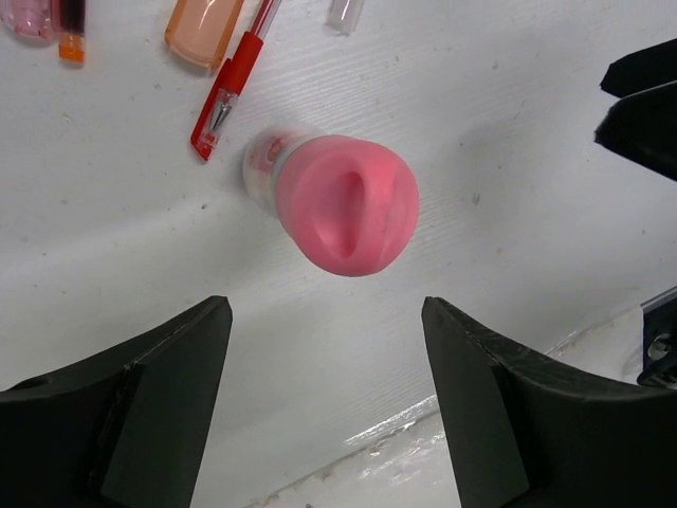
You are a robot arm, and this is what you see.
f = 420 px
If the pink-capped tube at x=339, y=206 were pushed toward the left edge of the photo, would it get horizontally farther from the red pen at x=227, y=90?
no
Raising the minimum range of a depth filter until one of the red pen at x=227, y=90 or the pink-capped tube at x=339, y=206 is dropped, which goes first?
the pink-capped tube
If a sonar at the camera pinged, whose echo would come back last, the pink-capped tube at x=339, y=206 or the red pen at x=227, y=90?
the red pen
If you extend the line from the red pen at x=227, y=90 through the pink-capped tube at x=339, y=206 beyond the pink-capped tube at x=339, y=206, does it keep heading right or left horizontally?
right
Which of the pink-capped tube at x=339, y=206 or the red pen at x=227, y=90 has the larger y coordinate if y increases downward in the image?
the pink-capped tube
